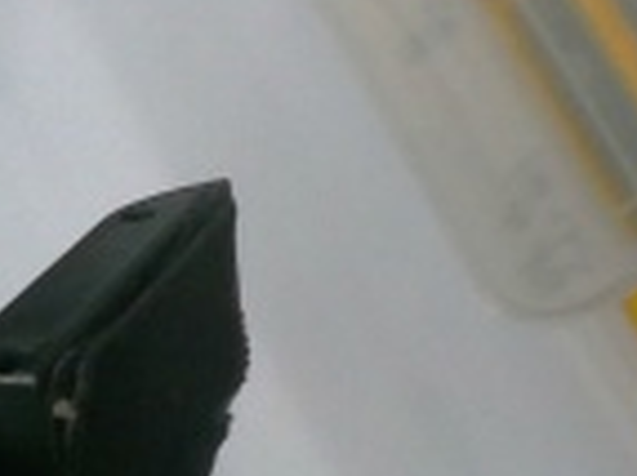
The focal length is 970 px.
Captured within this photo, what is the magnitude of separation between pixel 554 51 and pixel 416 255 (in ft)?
0.37

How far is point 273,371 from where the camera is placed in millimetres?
381

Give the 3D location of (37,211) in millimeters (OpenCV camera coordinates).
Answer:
(-105, -11, 397)

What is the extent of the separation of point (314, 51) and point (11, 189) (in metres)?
0.13

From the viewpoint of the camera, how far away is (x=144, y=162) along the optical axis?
0.40 m

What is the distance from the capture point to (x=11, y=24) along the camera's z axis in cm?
40.9

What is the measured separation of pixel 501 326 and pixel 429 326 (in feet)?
0.09

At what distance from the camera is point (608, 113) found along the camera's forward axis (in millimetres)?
286

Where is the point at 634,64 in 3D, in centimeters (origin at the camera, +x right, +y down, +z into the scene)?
(8.9, -4.9, 26.1)

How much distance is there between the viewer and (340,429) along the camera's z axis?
0.38m

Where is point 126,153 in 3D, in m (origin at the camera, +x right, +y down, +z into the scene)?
(-0.072, -0.034, 0.398)

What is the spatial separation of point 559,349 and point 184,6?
8.07 inches

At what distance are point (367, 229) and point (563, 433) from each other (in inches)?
4.37

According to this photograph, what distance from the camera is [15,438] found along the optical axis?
6.9cm

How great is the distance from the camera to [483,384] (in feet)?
1.23

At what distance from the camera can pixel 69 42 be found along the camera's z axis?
0.41 meters

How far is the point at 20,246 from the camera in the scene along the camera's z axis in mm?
395
